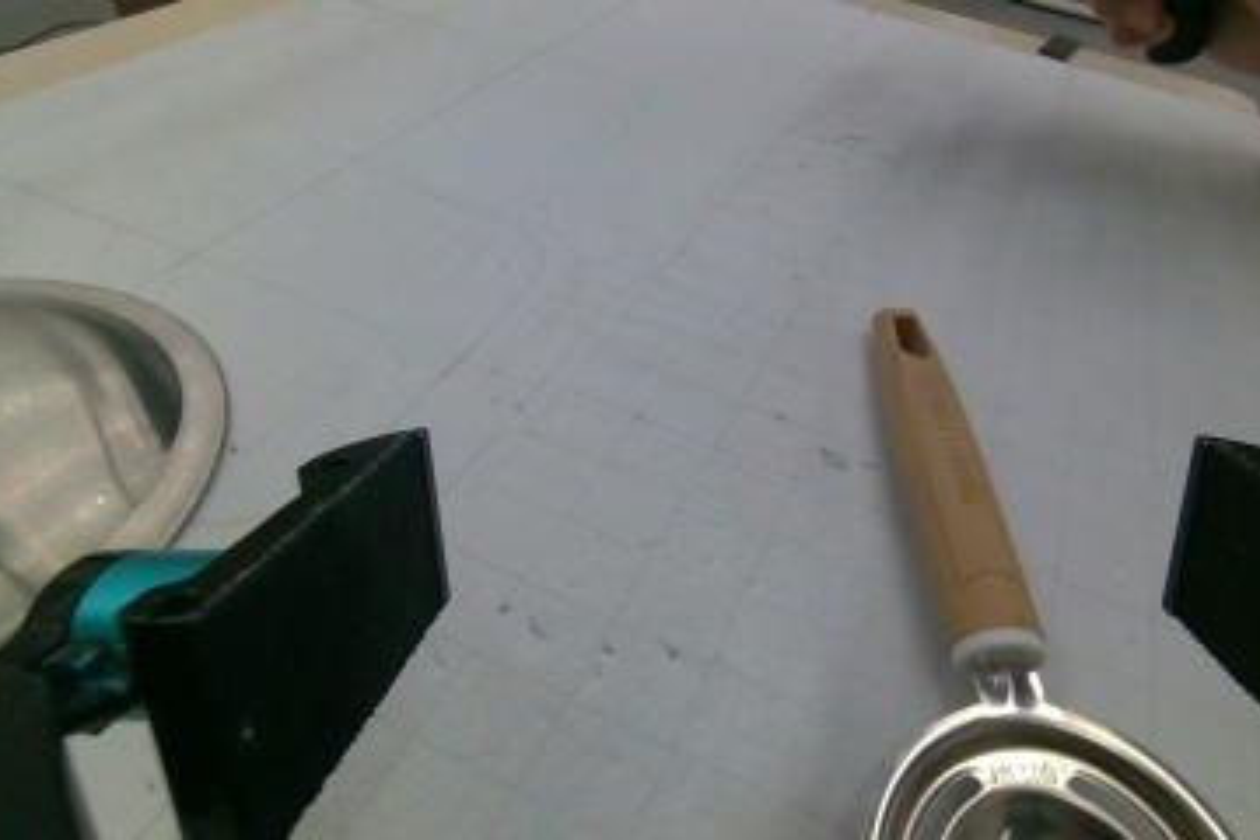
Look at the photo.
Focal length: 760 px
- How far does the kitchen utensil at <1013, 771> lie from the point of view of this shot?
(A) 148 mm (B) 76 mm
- (A)
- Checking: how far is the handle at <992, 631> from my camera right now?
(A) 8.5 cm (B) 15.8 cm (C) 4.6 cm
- (B)
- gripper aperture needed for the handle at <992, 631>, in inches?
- 0.8 in
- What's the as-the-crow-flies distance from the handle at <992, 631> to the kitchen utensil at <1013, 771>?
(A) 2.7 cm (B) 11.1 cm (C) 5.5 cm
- (A)
